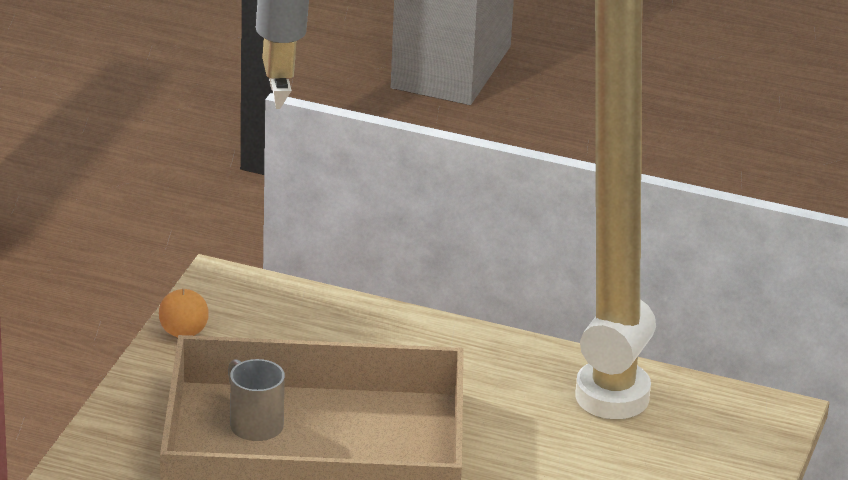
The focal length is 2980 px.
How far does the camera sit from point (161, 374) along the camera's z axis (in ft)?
13.190

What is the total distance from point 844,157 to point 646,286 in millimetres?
2026

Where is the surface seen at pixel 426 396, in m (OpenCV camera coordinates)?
(0.003, 0.210, 3.998)

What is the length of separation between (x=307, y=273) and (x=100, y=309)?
1.237 meters

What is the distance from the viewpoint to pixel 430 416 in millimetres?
3961

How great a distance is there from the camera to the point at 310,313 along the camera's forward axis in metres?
4.154

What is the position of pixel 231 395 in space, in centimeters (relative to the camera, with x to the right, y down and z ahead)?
(-25.1, 20.3, 388.9)

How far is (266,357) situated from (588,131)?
2476mm

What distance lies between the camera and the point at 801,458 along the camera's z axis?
3.922 m

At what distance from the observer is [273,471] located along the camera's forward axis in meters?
3.763

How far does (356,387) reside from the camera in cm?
400.1

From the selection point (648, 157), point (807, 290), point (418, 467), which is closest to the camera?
point (418, 467)

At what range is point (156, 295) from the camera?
18.963 ft

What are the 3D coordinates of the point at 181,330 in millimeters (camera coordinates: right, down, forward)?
(-330, 123, 4061)

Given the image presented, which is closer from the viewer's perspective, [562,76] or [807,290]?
[807,290]

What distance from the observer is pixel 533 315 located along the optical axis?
14.688 feet

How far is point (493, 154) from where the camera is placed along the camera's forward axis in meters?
4.351

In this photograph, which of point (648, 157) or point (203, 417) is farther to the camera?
point (648, 157)

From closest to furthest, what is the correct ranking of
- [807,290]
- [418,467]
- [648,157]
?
[418,467], [807,290], [648,157]

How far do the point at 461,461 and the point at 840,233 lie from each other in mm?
765

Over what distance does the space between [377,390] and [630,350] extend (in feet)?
1.152

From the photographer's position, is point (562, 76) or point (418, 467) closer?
point (418, 467)

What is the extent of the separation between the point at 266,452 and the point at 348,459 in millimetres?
165
